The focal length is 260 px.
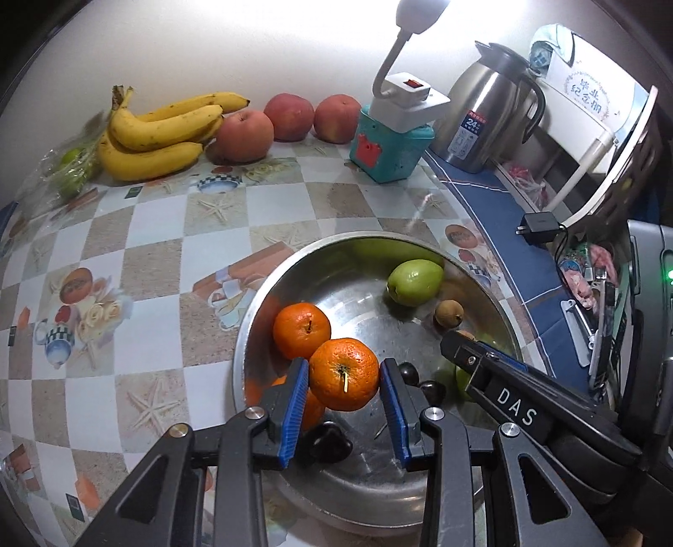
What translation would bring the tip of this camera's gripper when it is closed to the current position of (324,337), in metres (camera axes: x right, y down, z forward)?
(-0.010, -0.008, 0.037)

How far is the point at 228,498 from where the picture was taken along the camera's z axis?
4.2 cm

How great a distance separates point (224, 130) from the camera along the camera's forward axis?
0.768ft

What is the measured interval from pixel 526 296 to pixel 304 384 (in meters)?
0.320

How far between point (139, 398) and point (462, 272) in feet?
0.966

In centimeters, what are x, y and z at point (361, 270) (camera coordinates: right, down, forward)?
(1.8, -2.2, 22.5)

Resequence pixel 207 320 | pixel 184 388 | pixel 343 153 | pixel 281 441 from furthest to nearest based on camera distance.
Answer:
pixel 343 153
pixel 207 320
pixel 184 388
pixel 281 441

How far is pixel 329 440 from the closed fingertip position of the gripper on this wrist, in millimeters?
57

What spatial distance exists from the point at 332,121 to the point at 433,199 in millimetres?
181

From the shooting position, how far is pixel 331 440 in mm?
143

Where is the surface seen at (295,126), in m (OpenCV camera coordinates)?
(-0.063, -0.233, 0.294)

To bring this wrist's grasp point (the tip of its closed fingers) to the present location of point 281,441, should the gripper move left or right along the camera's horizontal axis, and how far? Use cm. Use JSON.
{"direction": "left", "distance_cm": 1.8}

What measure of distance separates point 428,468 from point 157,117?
1.363 ft

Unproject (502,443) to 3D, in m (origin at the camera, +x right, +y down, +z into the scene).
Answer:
(0.049, 0.044, 0.057)

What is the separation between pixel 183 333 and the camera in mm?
171

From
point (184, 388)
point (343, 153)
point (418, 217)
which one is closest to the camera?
point (184, 388)

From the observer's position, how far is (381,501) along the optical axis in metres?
0.135

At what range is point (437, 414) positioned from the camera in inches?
2.89

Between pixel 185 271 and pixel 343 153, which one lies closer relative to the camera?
pixel 185 271

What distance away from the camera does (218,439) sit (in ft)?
0.219

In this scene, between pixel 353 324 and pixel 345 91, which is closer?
pixel 353 324

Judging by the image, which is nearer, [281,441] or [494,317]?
[281,441]

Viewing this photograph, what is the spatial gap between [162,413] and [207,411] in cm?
3.6

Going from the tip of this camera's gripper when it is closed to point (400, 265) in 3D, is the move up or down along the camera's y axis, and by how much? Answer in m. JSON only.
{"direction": "up", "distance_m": 0.061}

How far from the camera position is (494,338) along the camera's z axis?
0.697 ft

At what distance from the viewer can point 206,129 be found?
0.793 ft

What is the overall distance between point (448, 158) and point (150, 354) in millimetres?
523
